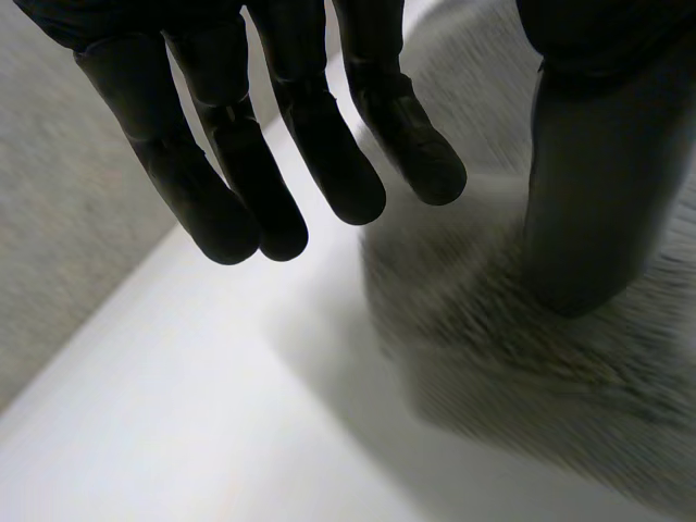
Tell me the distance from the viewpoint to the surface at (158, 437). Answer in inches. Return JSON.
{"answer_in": 9.5}

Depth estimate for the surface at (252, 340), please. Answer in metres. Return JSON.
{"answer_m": 0.245}

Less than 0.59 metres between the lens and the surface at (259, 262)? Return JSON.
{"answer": true}

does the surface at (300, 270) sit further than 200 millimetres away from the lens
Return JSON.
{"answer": true}

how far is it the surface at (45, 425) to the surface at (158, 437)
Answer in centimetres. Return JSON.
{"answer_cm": 24.9}

